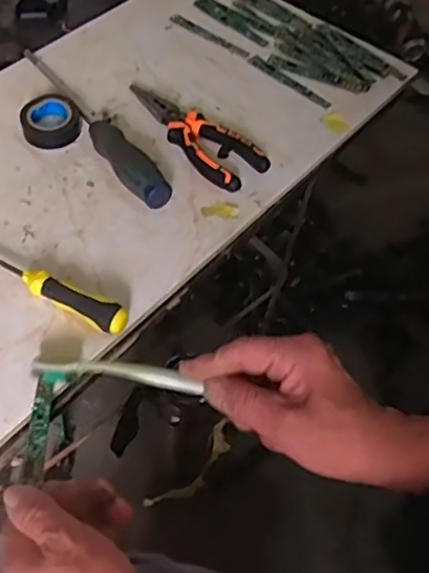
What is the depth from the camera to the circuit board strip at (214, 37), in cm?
67.4
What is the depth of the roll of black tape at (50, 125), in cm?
58.0
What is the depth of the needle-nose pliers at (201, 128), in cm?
58.2
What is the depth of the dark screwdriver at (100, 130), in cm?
57.8
